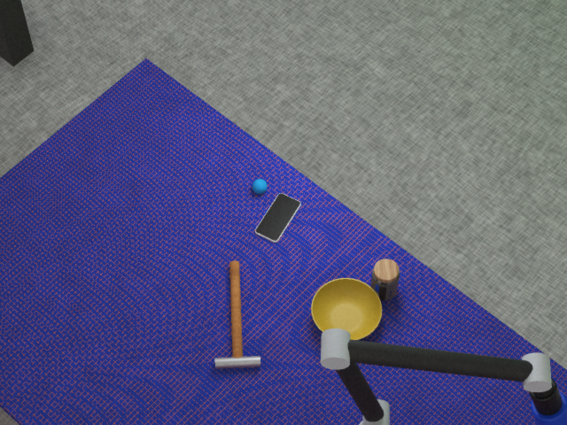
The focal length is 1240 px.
### What is the depth value of the bowl at (346, 307) (feet)? Just the number.
10.2

### Is the distance from the camera to the hammer at (236, 328) smaller than the distance from the camera to the spot at (555, 201)? (Y/N)
Y

### How much distance lies between the hammer at (236, 328) and the phone at (277, 218), point to point (feet)? Just the number.
1.1

### The jar at (385, 279) or the spot at (29, 3), farther from camera?
spot at (29, 3)

### I want to know how far the phone at (277, 218) is from the camera. [feet] Just the number.
10.6

### How far is it from the spot at (346, 118) over to the spot at (40, 342) (feet)? Just the number.
5.7

### How far from the bowl at (346, 307) is the jar at (385, 279) (feet)? Just the number.
0.5

